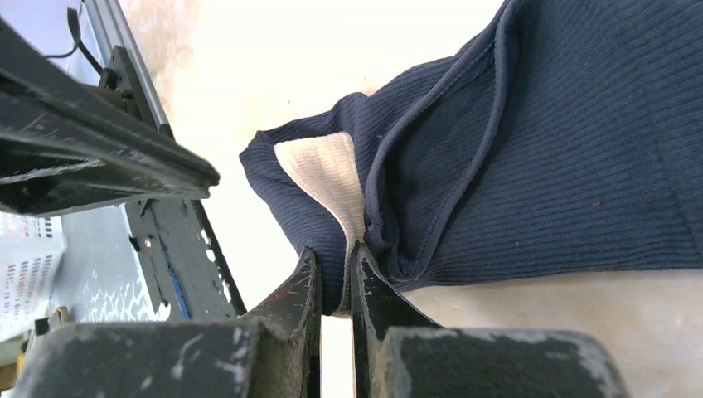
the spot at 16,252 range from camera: 50.5 centimetres.
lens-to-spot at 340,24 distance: 18.1 centimetres.
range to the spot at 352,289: 10.3 centimetres.
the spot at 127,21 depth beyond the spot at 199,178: 27.0 centimetres.
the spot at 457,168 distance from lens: 12.9 centimetres.
